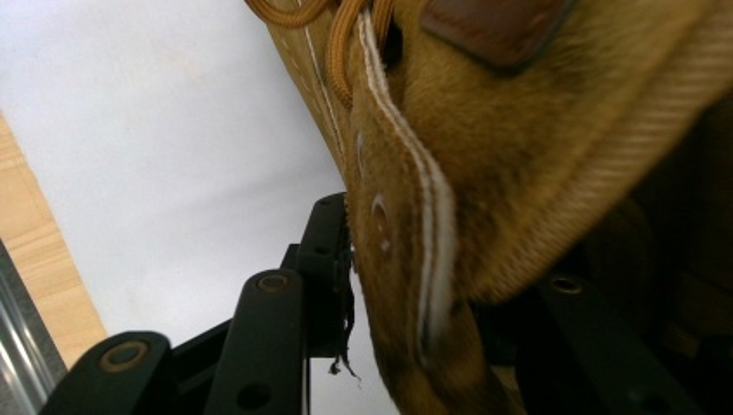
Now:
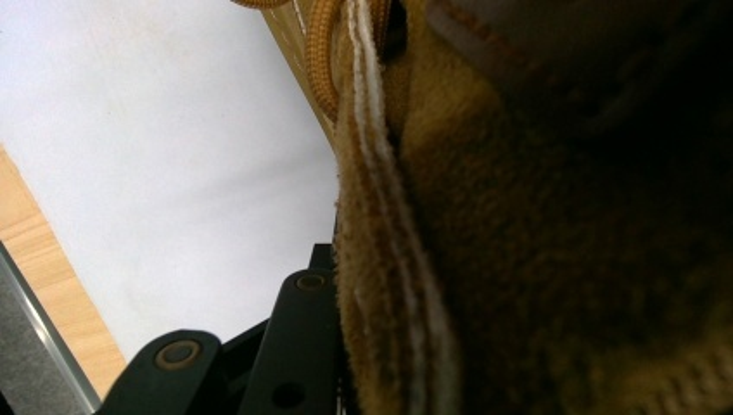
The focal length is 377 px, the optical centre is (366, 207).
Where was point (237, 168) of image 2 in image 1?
[242, 180]
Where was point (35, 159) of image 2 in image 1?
[53, 170]
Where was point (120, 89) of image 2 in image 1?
[139, 107]
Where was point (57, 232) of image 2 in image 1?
[67, 239]
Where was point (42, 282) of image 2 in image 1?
[43, 292]
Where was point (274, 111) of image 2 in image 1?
[277, 129]
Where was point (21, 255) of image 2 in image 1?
[25, 264]
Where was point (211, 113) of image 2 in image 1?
[221, 130]
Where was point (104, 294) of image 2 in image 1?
[107, 301]
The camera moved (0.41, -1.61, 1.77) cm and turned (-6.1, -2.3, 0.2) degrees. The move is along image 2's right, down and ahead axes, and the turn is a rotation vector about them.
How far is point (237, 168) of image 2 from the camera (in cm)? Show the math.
Match in image 1: (242, 180)
Lens distortion: small
Without the rotation = (242, 180) rotated by (6.1, 2.3, -0.2) degrees = (257, 140)
Shift in y = 140 − 168 = -28 px
Pixels from centre = 140 − 207 = -67 px
Depth = (focal length × move down − pixels from centre × move ahead) / shift = (377 × (-1.61) − (-67) × 1.77) / (-28) = (-606.97 − (-118.59)) / (-28) = -488.38 / (-28) = 17.4 cm
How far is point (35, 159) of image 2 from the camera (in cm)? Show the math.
Match in image 1: (53, 170)
Lens distortion: small
Without the rotation = (53, 170) rotated by (6.1, 2.3, -0.2) degrees = (73, 132)
Shift in x = 73 − 35 = 38 px
Pixels from centre = 73 − 366 = -293 px
Depth = (focal length × move right − pixels from centre × move ahead) / shift = (377 × 0.41 − (-293) × 1.77) / 38 = (154.57 − (-518.61)) / 38 = 673.18 / 38 = 17.7 cm
